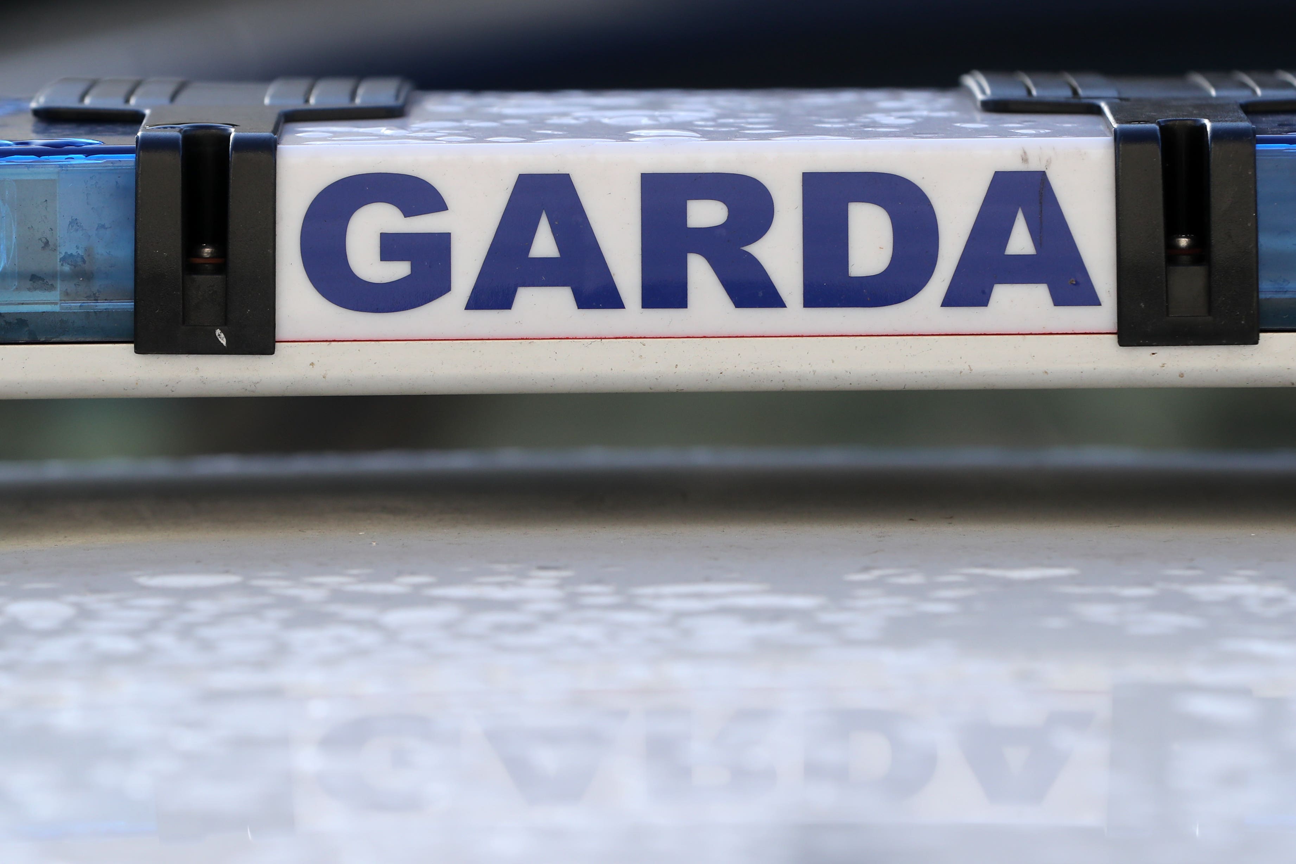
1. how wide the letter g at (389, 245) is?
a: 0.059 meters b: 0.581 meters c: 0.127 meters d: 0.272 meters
a
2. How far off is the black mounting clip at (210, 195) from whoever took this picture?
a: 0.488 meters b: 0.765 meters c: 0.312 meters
b
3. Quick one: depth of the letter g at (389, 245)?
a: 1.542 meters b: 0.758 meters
b
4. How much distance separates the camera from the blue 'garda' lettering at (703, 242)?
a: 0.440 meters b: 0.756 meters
b
